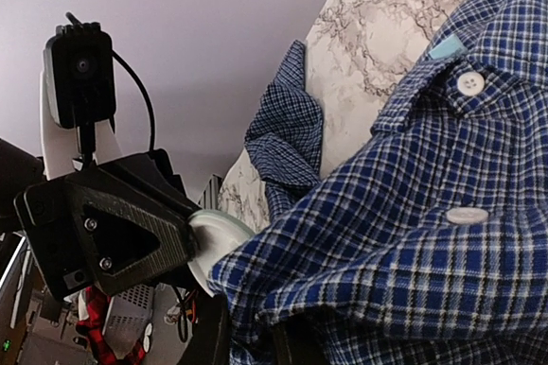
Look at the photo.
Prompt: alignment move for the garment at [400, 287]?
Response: 3.7cm right, 2.7cm up.

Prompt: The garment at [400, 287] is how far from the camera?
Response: 6.7cm.

